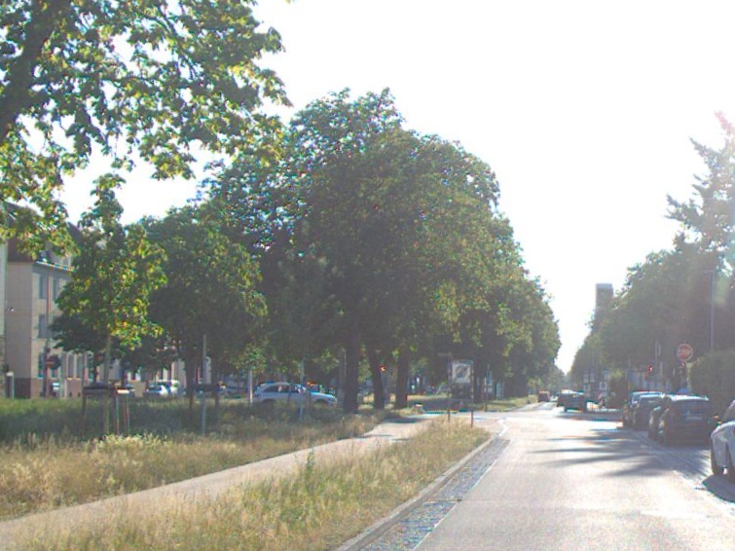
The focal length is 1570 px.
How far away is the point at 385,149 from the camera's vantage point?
56.2 metres

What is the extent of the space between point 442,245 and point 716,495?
36.8m

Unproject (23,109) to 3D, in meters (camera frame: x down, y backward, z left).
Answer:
(-1.87, -19.79, 4.04)

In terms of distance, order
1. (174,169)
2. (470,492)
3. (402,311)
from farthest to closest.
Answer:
(402,311), (470,492), (174,169)

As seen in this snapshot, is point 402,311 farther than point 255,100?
Yes

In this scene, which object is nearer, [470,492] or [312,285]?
[470,492]

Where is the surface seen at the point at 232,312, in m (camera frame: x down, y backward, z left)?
(0.81, -36.55, 3.03)

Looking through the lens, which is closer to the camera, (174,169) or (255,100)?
(255,100)

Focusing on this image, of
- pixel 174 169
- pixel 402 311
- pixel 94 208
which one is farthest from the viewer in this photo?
pixel 402 311

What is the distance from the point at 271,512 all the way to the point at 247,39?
4703 millimetres

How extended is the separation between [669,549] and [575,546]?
0.95 m

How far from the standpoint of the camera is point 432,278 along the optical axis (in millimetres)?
58069

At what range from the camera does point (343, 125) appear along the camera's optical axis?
56.3 meters

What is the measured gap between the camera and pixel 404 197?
2158 inches

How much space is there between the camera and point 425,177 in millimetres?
59854

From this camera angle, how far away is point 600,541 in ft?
51.2

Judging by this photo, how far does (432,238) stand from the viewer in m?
60.6

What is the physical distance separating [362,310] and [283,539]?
44.4 meters

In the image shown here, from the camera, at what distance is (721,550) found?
49.1 ft

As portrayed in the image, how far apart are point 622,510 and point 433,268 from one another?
37.3 metres

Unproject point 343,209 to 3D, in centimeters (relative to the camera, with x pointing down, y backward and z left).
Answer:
(-214, -5536, 80)

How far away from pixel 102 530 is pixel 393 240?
4303cm

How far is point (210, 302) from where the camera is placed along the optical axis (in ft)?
122
